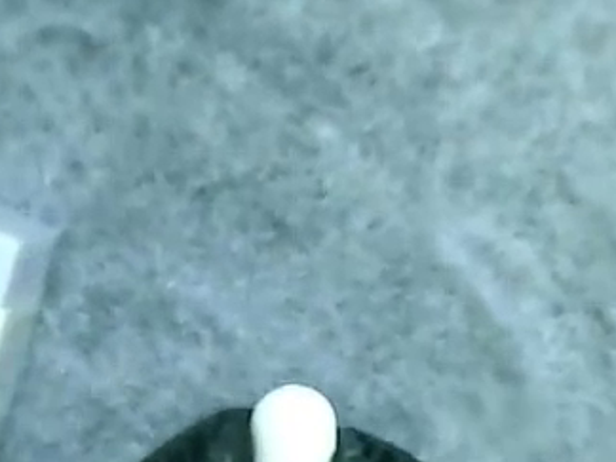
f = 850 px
Give me the range from the camera to the spot at pixel (445, 280).
0.114 metres
Give me the depth of the spot at pixel (128, 61).
0.111 metres
Find the distance between the spot at pixel (0, 156) and the camera.
0.113 metres
Need depth of the spot at pixel (191, 390) from the camera.
0.117 metres
how far away is the spot at pixel (19, 394) from the camera in this shot
0.118 metres
I want to know how far the spot at pixel (170, 337) is from the camera.
0.116 metres
Is the spot at pixel (594, 48) less than 0.05 metres out from the lens?
No
